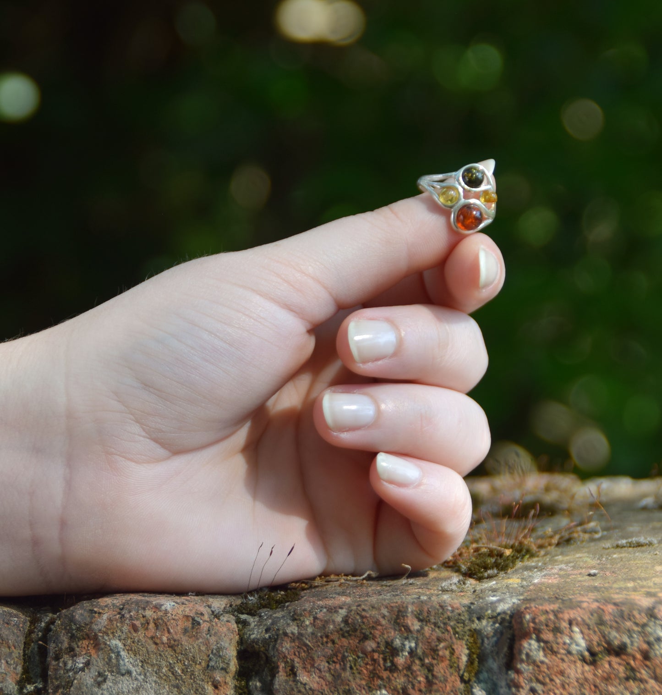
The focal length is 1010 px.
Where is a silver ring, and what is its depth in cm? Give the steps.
Position in the image: (465, 195)
Endpoints: (422, 176), (496, 211)
Span in the image = sqrt((496 - 422)^2 + (211 - 176)^2) = 82 px
Real span ≈ 1.7 cm
Distance from the camera = focal length * real span / span in the image = 1010 * 1.7 / 82 = 20.9 cm
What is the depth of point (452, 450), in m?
0.22
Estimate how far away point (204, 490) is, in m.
0.22
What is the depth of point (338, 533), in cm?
22.6
